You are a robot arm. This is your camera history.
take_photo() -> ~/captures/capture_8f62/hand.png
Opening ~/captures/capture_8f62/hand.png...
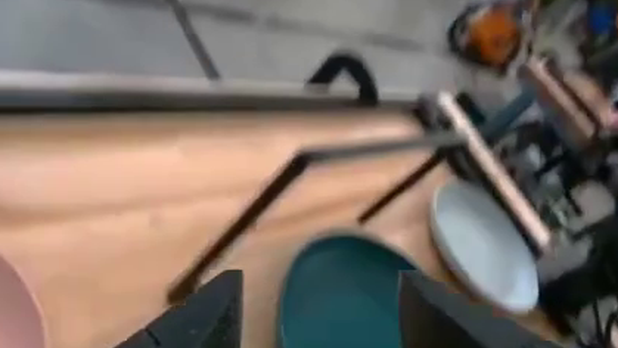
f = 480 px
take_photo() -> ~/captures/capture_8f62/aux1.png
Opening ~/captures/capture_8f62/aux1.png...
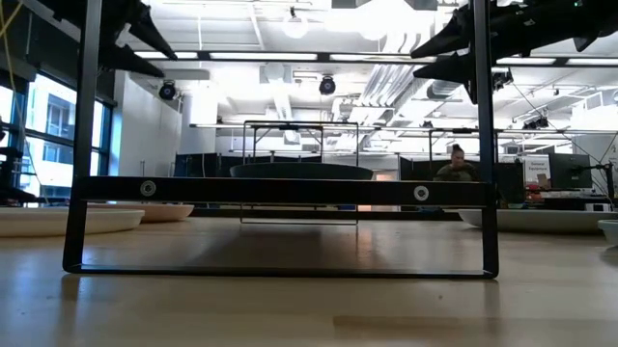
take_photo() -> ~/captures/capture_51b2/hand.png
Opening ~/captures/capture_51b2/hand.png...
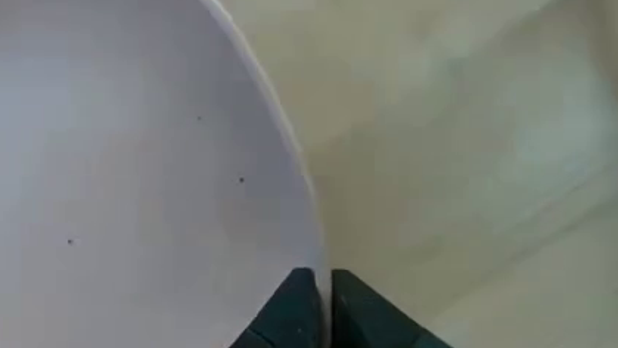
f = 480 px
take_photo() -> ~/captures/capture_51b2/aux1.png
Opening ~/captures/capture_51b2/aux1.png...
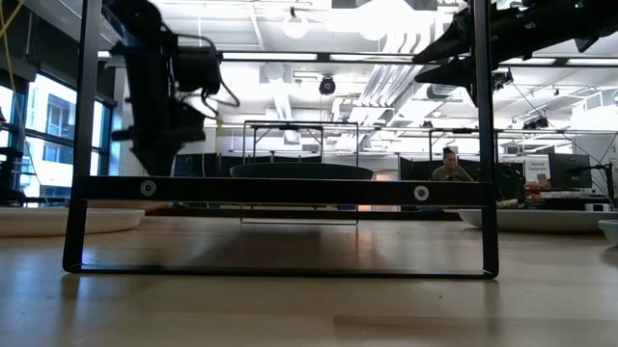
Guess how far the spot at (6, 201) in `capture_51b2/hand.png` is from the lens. It's 14.6 cm away.
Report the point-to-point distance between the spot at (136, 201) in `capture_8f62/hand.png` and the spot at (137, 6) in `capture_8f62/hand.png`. roughly 199.9 cm
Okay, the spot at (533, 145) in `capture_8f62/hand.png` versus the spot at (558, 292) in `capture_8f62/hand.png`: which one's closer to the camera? Looks like the spot at (558, 292) in `capture_8f62/hand.png`.
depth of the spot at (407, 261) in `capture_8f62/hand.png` Looks like 43.1 cm.
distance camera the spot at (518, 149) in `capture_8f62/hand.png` Close to 293.2 cm.
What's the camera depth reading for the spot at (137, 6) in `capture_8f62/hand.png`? 213.8 cm or so.
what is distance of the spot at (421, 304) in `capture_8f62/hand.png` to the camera It's about 9.0 cm away.
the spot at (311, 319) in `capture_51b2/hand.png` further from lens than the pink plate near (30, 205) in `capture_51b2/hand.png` no
